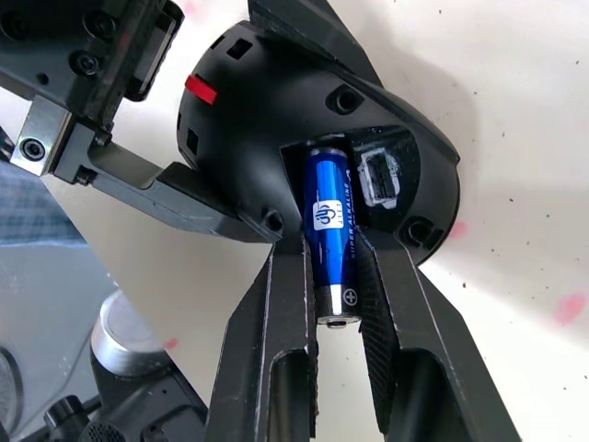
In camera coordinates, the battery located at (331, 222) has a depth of 3.8 inches.
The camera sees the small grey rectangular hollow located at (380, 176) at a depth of 4.1 inches.
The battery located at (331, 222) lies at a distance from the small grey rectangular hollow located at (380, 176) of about 0.8 inches.
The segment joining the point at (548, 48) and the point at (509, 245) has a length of 2.3 inches.
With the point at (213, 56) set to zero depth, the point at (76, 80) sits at -1.3 inches.
